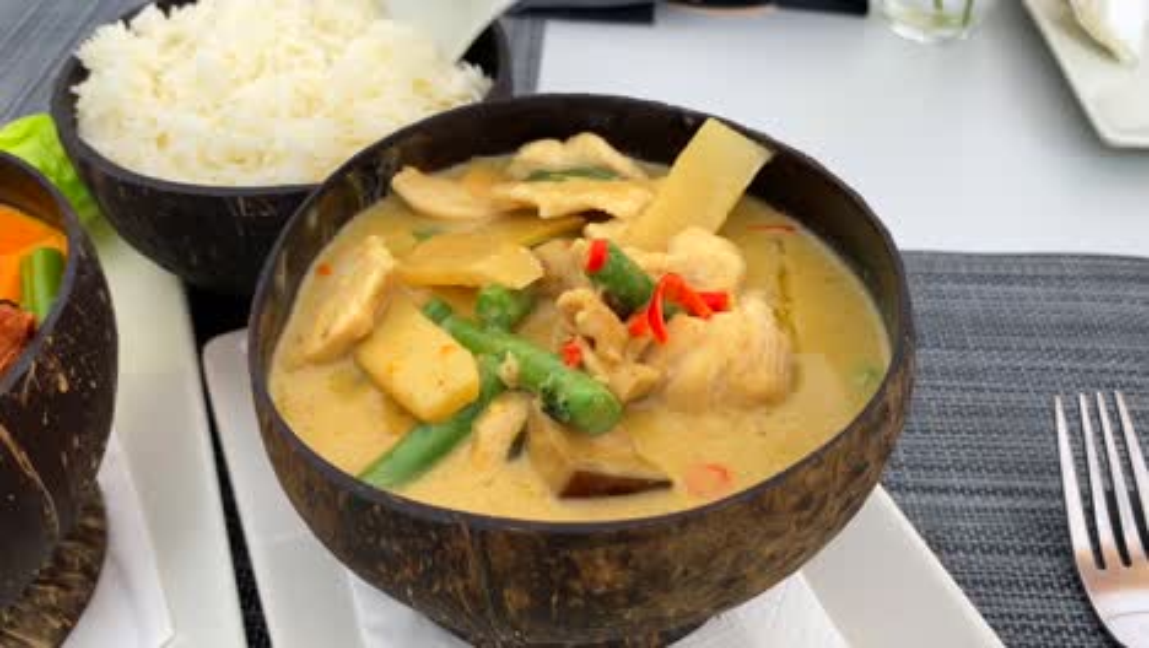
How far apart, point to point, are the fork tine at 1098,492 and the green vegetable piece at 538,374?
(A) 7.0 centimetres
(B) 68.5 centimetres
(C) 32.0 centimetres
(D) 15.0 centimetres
D
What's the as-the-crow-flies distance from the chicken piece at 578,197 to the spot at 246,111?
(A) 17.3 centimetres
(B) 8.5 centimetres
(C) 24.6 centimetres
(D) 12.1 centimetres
D
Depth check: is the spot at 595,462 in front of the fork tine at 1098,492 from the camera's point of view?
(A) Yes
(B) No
A
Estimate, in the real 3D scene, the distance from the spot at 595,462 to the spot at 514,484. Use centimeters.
1.8 centimetres
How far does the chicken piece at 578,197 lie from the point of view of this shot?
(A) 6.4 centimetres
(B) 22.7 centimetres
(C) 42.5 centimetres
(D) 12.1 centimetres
C
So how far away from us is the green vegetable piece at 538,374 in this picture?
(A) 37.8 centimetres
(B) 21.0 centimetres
A
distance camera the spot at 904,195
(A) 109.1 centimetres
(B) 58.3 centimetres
B
